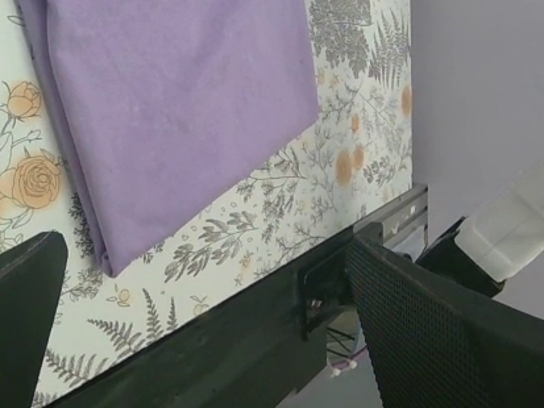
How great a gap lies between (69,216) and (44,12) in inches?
4.00

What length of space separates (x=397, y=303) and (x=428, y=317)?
0.016 metres

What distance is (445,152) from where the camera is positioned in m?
0.768

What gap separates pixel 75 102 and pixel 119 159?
0.128ft

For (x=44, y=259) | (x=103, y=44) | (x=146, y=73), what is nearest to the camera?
(x=44, y=259)

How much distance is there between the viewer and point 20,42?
22.7cm

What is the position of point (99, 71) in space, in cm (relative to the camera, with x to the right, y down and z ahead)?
(-8.7, -6.7, 25.1)

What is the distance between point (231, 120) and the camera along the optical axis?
34.9cm

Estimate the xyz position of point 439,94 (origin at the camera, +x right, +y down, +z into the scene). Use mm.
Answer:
(231, -154, 747)

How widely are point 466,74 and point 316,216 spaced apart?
0.361 metres

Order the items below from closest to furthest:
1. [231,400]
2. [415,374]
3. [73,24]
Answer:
[415,374] → [73,24] → [231,400]

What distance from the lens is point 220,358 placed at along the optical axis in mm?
386

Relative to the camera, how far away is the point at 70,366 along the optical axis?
0.877 ft

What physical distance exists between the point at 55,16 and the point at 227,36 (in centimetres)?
13.7

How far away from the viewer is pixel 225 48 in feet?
1.111

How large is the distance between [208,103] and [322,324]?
0.281 m

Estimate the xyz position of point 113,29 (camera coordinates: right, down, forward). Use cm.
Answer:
(-8.2, -9.1, 25.7)

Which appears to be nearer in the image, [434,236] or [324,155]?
[324,155]

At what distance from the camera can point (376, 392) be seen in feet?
2.248

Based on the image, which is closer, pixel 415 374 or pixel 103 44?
pixel 415 374

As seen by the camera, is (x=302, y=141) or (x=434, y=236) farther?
(x=434, y=236)

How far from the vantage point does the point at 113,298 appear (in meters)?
0.291

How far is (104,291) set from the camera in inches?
11.19
